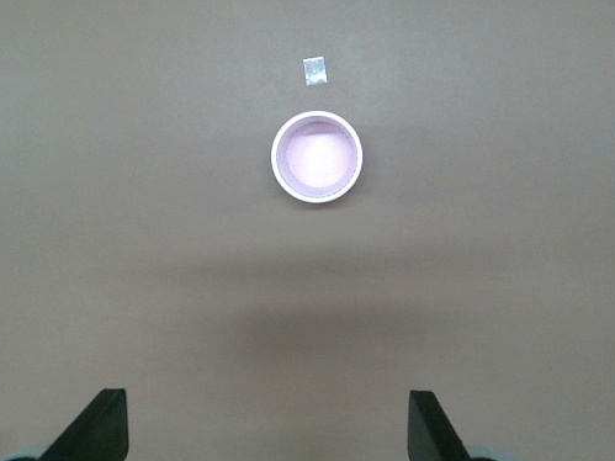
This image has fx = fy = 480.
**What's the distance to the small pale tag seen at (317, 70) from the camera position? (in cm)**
54.0 centimetres.

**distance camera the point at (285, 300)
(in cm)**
59.3 centimetres.

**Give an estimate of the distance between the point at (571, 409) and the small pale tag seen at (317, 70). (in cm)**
52.3 centimetres.

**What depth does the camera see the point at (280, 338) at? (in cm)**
60.2 centimetres.

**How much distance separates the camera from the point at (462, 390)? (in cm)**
60.6 centimetres.

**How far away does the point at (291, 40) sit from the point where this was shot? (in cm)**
53.4 centimetres.

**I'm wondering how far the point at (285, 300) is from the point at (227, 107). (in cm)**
24.1 centimetres.

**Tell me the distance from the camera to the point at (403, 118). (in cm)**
54.7 centimetres.

